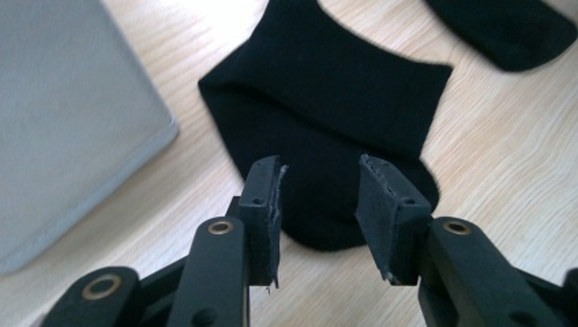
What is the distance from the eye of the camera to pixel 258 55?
6.64 inches

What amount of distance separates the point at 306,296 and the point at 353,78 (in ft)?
0.40

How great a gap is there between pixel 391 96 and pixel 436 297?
130 millimetres

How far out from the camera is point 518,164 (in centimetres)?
15.6

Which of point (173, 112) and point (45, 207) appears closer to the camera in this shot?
point (45, 207)

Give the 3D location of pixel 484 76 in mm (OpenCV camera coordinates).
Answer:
(121, -54, 182)

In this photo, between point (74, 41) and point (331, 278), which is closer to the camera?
point (74, 41)

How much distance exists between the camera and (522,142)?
0.16 m

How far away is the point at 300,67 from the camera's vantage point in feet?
0.56

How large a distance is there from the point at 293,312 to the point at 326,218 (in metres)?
0.04

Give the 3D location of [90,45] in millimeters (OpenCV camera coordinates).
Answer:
(-67, -40, 98)

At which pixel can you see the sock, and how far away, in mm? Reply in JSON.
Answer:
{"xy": [327, 123], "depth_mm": 159}

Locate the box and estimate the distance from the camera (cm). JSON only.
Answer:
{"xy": [67, 123], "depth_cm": 10.8}

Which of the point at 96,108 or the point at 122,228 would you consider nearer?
the point at 96,108

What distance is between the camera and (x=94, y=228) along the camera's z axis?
5.46 inches

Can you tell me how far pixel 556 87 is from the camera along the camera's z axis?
0.18 meters

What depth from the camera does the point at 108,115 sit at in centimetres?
12.0

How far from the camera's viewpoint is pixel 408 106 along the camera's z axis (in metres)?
0.17

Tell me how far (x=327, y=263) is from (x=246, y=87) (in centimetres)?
10.2
